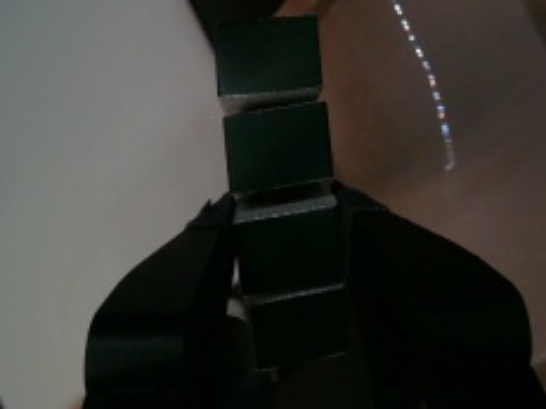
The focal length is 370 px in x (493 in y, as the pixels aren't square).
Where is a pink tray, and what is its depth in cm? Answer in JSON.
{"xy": [447, 50], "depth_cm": 20.7}
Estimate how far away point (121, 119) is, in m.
0.262
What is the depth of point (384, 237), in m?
0.098
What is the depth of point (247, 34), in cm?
11.8
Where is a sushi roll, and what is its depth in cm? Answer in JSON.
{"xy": [277, 145], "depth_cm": 11.9}
